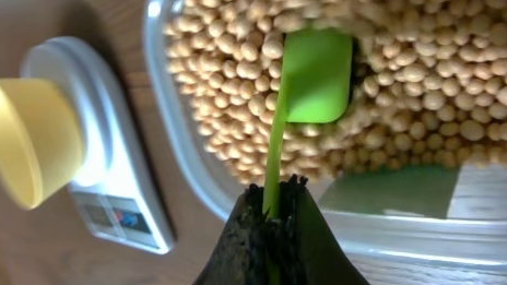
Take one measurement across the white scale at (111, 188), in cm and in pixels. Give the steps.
True size ≈ 21.8 cm
Edge pixels: (53, 38), (139, 248)
Size in pixels = sqrt((139 - 53)^2 + (248 - 38)^2) = 227 px
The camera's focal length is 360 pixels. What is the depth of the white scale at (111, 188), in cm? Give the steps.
Distance = focal length * true size / size in pixels = 360 * 21.8 / 227 = 34.6 cm
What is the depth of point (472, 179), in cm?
11.7
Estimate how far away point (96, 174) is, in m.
0.326
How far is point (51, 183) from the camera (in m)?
0.290
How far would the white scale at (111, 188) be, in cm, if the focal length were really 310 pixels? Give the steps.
Distance = focal length * true size / size in pixels = 310 * 21.8 / 227 = 29.8 cm
